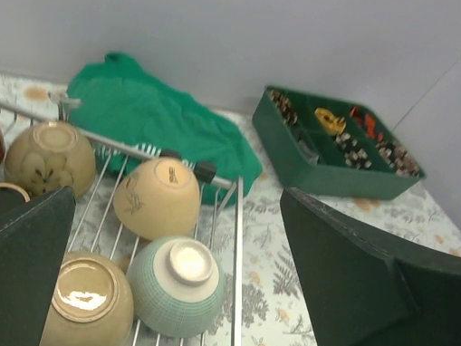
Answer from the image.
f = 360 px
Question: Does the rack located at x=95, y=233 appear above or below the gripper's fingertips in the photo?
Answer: below

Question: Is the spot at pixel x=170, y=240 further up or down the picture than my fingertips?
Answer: down

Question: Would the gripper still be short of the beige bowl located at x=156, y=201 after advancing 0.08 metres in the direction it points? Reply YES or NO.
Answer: YES

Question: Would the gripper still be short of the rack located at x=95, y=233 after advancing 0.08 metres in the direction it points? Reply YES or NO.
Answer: YES

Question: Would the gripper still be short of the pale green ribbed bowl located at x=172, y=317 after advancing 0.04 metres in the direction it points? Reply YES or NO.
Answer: NO

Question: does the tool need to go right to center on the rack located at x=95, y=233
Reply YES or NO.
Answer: NO

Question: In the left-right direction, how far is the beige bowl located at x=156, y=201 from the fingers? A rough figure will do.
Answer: 0.03 metres left

